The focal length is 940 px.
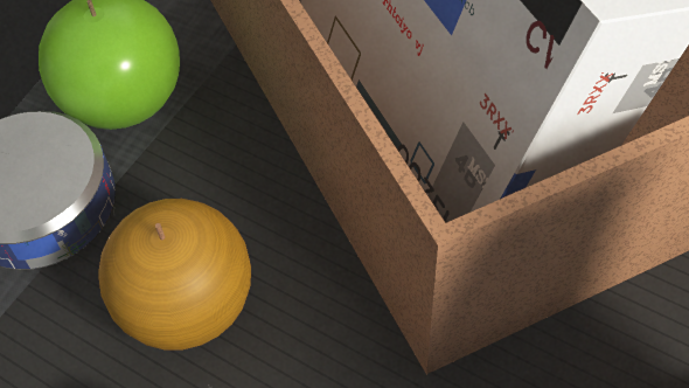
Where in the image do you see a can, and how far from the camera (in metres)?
[30,189], 0.478 metres

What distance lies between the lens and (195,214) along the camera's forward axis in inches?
17.09

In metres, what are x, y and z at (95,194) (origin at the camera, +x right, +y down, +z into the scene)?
(-0.129, 0.000, 0.481)

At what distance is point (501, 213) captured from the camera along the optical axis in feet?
1.183

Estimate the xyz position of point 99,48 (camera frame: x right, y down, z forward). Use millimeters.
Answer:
(-128, -76, 487)

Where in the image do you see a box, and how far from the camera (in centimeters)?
[486, 19], 39.6 centimeters

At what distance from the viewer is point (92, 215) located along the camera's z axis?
48.6cm

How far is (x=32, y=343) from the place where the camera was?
46.9 centimetres

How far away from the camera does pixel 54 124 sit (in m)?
0.501

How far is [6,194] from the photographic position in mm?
477

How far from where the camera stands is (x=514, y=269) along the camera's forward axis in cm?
40.4

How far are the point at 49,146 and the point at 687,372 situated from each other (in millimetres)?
336

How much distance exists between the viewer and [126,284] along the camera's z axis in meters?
0.419
